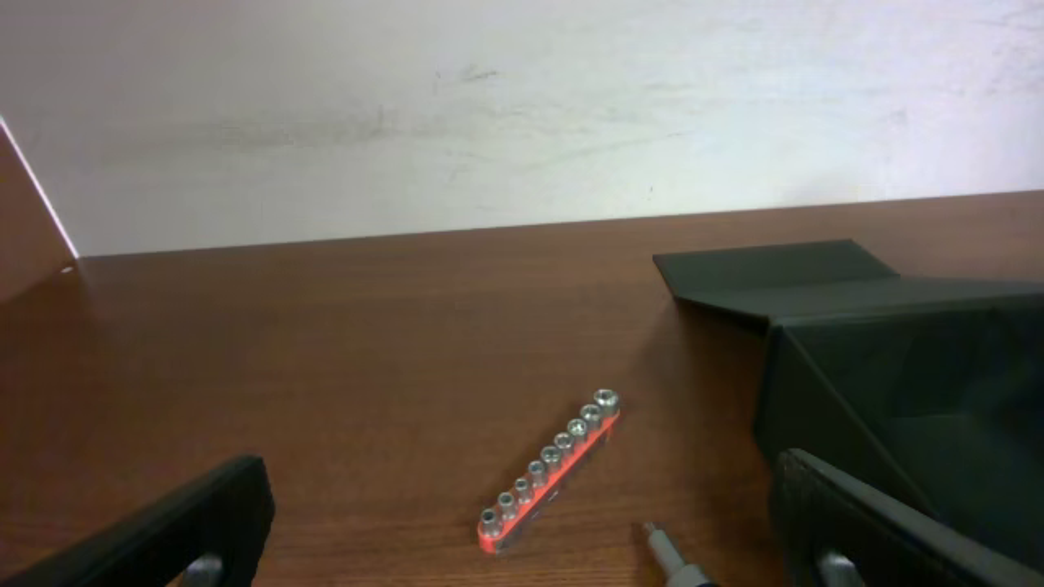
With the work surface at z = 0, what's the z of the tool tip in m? I'd estimate 0.174 meters.
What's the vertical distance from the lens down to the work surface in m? The camera is at 0.252 meters.
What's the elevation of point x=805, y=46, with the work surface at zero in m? It's 0.174 meters up.
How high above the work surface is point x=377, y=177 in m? Its height is 0.072 meters.
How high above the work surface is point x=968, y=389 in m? Its height is 0.026 meters.
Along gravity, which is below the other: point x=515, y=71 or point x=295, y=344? Point x=295, y=344 is lower.
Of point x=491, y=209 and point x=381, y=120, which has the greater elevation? Point x=381, y=120 is higher.
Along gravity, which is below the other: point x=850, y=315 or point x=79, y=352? It's point x=79, y=352.
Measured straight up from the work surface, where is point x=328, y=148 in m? Its height is 0.108 meters.
